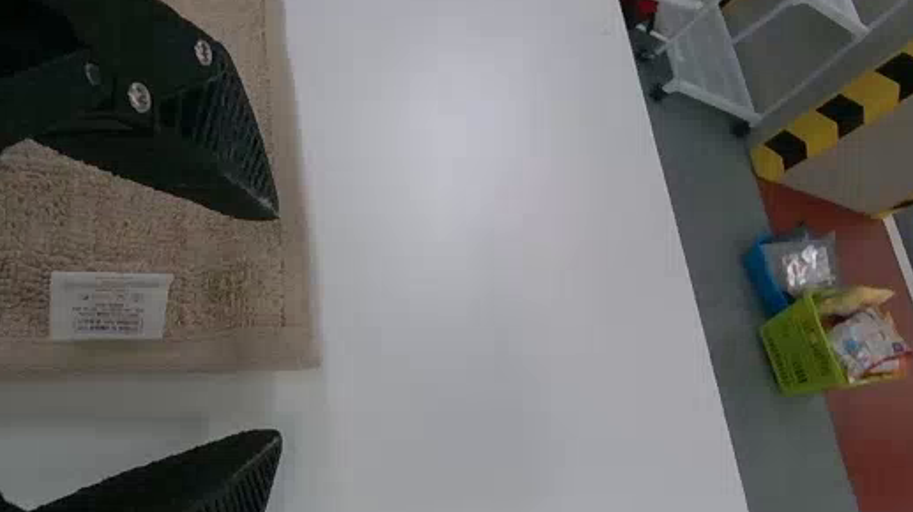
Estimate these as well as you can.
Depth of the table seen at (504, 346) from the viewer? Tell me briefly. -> It's about 10.8 inches away.
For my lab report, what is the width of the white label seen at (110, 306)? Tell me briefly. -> That'd be about 0.7 inches.
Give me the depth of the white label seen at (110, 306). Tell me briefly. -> Somewhere near 7.5 inches.
